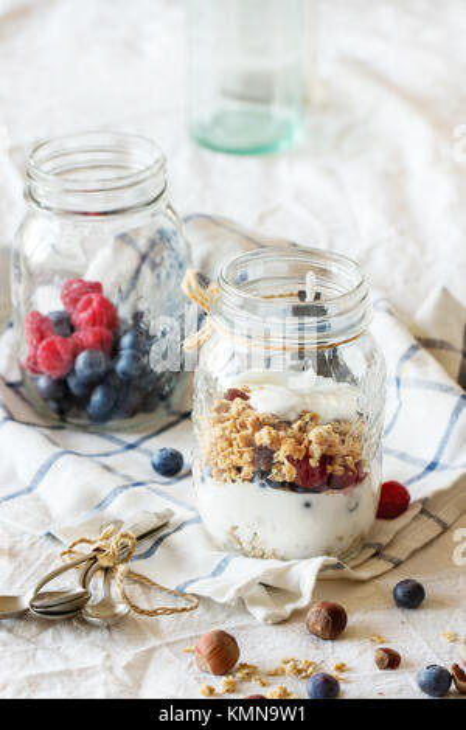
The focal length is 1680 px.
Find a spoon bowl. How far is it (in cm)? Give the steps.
Pixel: (59, 601)
Opposite edges: (30, 604), (89, 598)
Size in pixels = sqrt((89 - 30)^2 + (604 - 598)^2) = 59 px
Real size ≈ 2.4 cm
Distance = focal length * real size / size in pixels = 1680 * 2.4 / 59 = 68.3 cm
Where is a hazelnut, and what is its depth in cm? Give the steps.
Pixel: (216, 653)
Opposite edges: (204, 670), (230, 634)
Size in pixels = sqrt((230 - 204)^2 + (670 - 634)^2) = 44 px
Real size ≈ 1.8 cm
Distance = focal length * real size / size in pixels = 1680 * 1.8 / 44 = 68.7 cm
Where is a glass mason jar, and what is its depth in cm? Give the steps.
Pixel: (288, 407)
Opposite edges: (288, 556), (291, 249)
Size in pixels = sqrt((291 - 288)^2 + (556 - 249)^2) = 307 px
Real size ≈ 13.2 cm
Distance = focal length * real size / size in pixels = 1680 * 13.2 / 307 = 72.2 cm
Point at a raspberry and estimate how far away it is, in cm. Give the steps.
Pixel: (95, 312)
Opposite edges: (73, 312), (117, 314)
Size in pixels = sqrt((117 - 73)^2 + (314 - 312)^2) = 44 px
Real size ≈ 2.2 cm
Distance = focal length * real size / size in pixels = 1680 * 2.2 / 44 = 84.0 cm
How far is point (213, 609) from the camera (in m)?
0.704
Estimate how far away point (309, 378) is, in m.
0.721
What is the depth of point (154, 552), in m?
0.736
